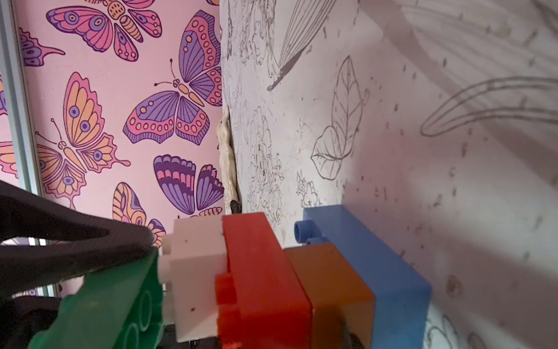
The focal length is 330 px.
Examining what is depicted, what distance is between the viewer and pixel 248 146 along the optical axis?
15.65 inches

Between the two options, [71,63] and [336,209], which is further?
[71,63]

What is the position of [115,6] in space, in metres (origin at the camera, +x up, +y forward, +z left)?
(0.307, 0.640, 0.319)

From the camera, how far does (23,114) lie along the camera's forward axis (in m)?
0.625

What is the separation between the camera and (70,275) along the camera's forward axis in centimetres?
11.3

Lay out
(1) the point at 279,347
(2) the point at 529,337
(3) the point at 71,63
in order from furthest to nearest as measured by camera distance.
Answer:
(3) the point at 71,63 > (1) the point at 279,347 > (2) the point at 529,337

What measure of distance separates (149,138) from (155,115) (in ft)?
0.162

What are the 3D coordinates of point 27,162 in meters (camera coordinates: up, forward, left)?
(0.022, 0.646, 0.492)

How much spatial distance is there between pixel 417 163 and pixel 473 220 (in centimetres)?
2.5

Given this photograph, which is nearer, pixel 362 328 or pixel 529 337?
pixel 529 337

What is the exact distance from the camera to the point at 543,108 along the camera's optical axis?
66mm

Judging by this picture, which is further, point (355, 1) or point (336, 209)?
point (336, 209)

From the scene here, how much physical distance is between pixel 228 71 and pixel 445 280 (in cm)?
49.3

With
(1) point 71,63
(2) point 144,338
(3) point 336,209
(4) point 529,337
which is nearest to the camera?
(4) point 529,337

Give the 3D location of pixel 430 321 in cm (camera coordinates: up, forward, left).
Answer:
(-4.2, 10.3, -4.7)

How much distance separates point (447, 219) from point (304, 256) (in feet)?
0.156

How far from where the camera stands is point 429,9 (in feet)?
0.308

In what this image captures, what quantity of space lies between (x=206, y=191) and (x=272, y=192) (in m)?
0.517

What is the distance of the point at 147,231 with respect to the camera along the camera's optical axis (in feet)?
0.429

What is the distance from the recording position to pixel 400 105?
0.110m

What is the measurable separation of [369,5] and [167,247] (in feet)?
0.375

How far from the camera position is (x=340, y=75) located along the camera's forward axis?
15.1cm

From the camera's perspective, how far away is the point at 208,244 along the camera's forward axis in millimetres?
122
